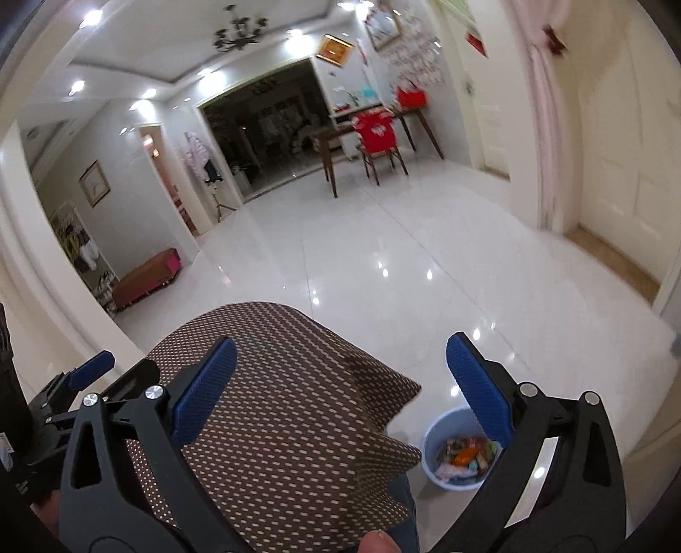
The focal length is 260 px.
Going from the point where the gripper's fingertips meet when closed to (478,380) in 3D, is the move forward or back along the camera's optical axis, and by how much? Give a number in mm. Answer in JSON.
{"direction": "back", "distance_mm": 50}

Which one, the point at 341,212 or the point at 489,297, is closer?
the point at 489,297

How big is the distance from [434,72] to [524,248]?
2132 mm

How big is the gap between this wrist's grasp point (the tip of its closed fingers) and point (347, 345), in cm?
24.8

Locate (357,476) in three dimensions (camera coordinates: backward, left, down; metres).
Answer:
(-0.196, -0.016, 0.207)

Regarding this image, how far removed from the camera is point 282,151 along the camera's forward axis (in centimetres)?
520.7

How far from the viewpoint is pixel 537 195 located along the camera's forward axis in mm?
1253

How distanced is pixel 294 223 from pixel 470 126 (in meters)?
2.137

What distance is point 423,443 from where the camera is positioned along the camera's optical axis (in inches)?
21.42

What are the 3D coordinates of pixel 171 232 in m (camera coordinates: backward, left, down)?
(-2.891, 2.195, -0.413)

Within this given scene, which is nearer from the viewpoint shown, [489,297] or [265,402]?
[265,402]

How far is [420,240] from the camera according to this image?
1.755m

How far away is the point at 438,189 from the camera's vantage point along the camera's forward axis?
231.1 cm

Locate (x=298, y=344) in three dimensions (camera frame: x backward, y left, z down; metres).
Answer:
(-0.367, 0.062, 0.115)

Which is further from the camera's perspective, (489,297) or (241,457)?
(489,297)

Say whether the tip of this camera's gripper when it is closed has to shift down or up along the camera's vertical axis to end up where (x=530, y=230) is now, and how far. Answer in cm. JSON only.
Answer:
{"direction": "up", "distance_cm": 26.5}

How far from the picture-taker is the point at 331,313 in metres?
1.477

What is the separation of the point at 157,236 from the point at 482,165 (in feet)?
13.199

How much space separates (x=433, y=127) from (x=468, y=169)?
77.6 centimetres

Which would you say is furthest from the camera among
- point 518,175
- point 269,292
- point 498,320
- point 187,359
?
point 269,292

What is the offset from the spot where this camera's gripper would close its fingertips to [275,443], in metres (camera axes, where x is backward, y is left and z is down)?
(-0.116, 0.077, 0.169)

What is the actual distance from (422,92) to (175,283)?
12.311 ft

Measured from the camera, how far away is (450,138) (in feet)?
8.570

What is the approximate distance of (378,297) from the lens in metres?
1.450

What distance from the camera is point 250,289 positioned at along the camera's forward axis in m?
2.003

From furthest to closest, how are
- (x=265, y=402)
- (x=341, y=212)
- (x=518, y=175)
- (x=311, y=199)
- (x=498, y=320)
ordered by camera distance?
(x=311, y=199), (x=341, y=212), (x=518, y=175), (x=498, y=320), (x=265, y=402)

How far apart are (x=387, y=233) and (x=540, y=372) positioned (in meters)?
1.458
